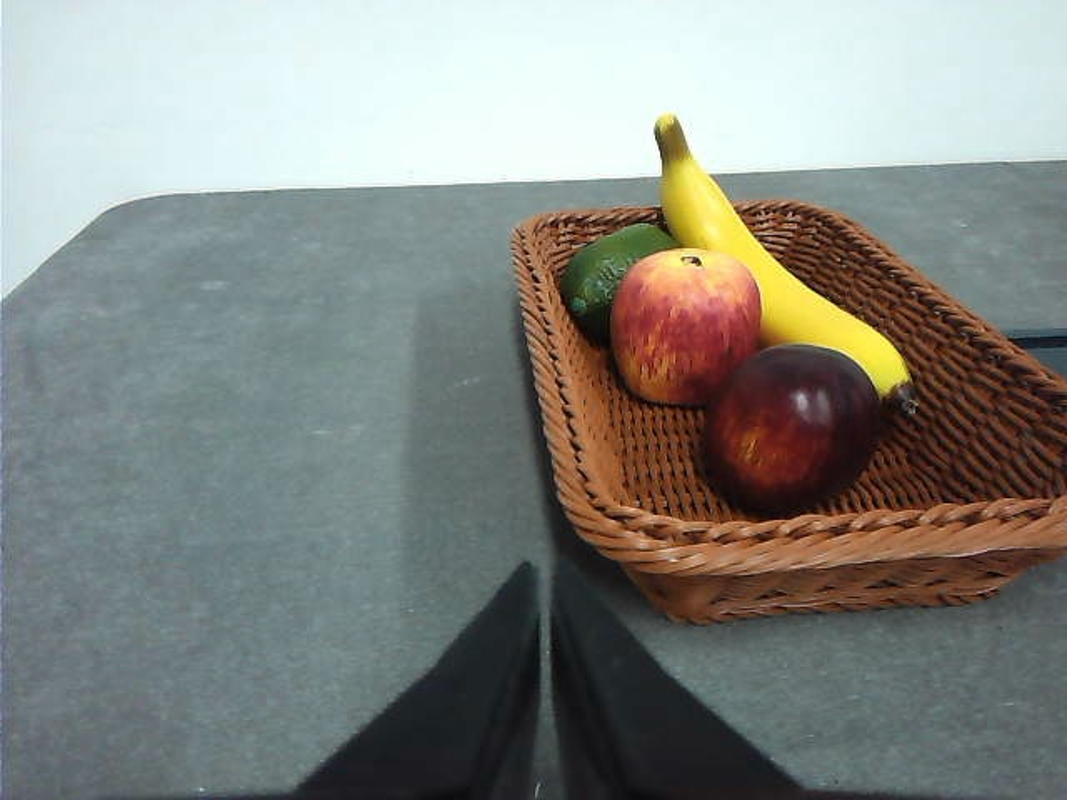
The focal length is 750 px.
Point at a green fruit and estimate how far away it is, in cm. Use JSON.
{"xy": [591, 279], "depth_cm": 39.3}
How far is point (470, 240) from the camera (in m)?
0.59
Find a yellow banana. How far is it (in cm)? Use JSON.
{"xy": [702, 217], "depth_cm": 41.1}
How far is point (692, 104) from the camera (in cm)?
69.7
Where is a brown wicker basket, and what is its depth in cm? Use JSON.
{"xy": [984, 392], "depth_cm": 30.7}
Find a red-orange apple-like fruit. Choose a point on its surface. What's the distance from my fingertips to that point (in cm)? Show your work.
Where the fingertips would meet: at (552, 582), depth ~ 12.3 cm
Red-orange apple-like fruit: at (687, 300), depth ~ 32.9 cm
Ahead = object depth - fingertip depth = 32.9 - 12.3 = 20.6 cm
Right of the fingertips ~ 6.1 cm
Down from the fingertips ~ -7.3 cm
Straight-line distance = sqrt(ahead**2 + right**2 + down**2) = sqrt(20.6**2 + 6.1**2 + (-7.3)**2) = 22.7 cm
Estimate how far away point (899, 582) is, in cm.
25.3
